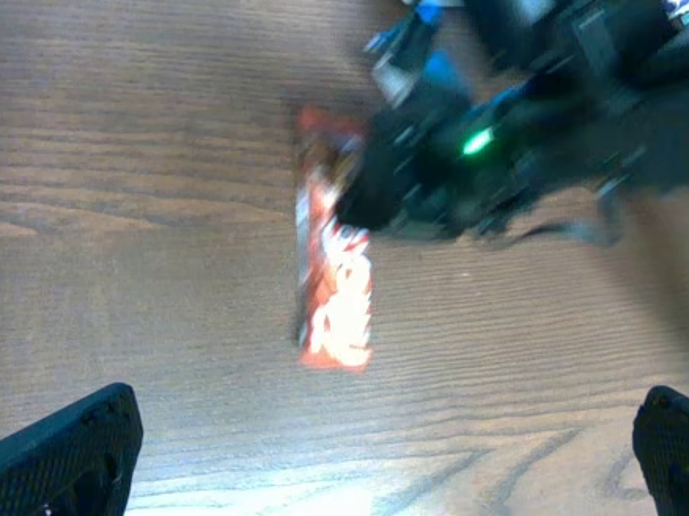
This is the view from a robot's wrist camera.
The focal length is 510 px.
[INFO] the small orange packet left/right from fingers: left: 37 millimetres
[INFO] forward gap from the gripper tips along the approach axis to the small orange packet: 249 millimetres
